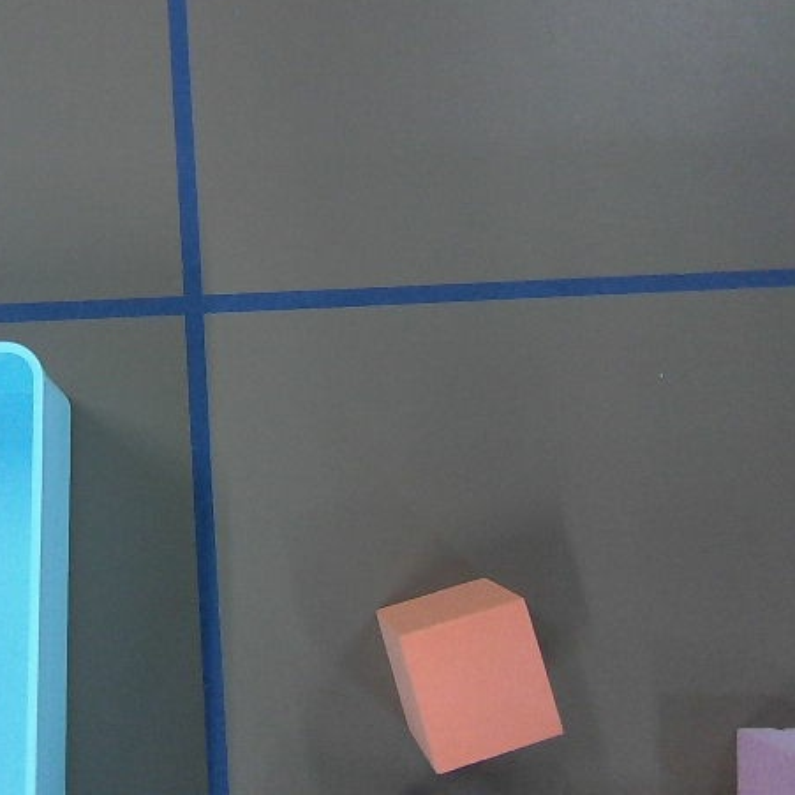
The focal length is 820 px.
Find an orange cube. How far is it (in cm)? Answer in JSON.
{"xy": [462, 649], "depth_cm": 36.3}
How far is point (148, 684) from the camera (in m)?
0.41
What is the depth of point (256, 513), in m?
0.42
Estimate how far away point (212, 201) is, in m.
0.44
